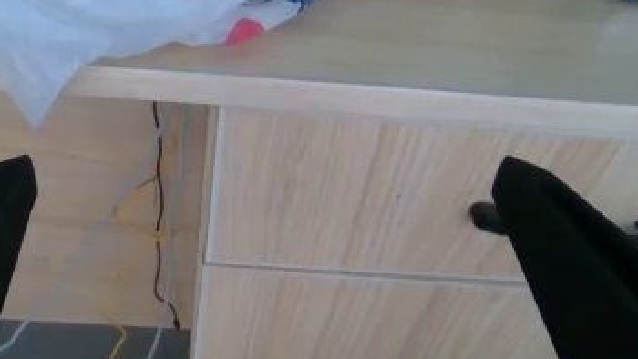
> From this vantage point, how far off is pixel [48, 33]?
Relative to the camera, pixel [48, 33] sits at a depth of 25.2 cm.
> From this vantage point, how far off is pixel [186, 61]?
Relative to the camera, pixel [186, 61] sits at a depth of 30.7 cm.
> From this vantage point, how far off is pixel [476, 13]?
Relative to the camera, pixel [476, 13] sits at a depth of 40.9 cm.
> From this vantage point, how far off is pixel [631, 6]?
Relative to the camera, pixel [631, 6] sits at a depth of 46.0 cm.
> From this vantage point, how far off is pixel [607, 350]?
Relative to the camera, pixel [607, 350] sits at a depth of 10.2 cm.
> From this vantage point, how far off is pixel [427, 143]?
Relative to the camera, pixel [427, 143] sits at a depth of 35.3 cm.
> Pixel [90, 137] — depth?
Relative to the camera, pixel [90, 137] sits at a depth of 88.0 cm.
> Estimate the distance that separates pixel [186, 61] and pixel [631, 6].
Measured point to point, pixel [186, 61] and pixel [631, 6] are 32.6 cm apart.
